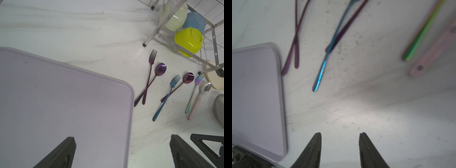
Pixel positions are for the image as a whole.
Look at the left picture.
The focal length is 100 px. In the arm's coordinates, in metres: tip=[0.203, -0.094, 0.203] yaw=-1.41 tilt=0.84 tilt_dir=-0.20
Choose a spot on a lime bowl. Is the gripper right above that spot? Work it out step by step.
Lime bowl: at (188, 40)
Where the gripper would land: (89, 124)
Error right in the image ≈ 0.325 m
Error up in the image ≈ 0.264 m
Image right, in the arm's axes = (cos(yaw), sin(yaw)) = (cos(-1.41), sin(-1.41)) = (0.160, -0.987)
Image up, in the arm's axes = (-sin(yaw), cos(yaw)) = (0.987, 0.160)
Move = error right × image right + error up × image up = 0.325 × (0.160, -0.987) + 0.264 × (0.987, 0.160) = (0.313, -0.279) m
New position = tip + move = (0.203, -0.094) + (0.313, -0.279) = (0.516, -0.373) m
Length of the move = √(0.313² + (-0.279)²) = 0.419 m
Lined up (within 0.02 m)? 0.419 ≥ 0.02, so no
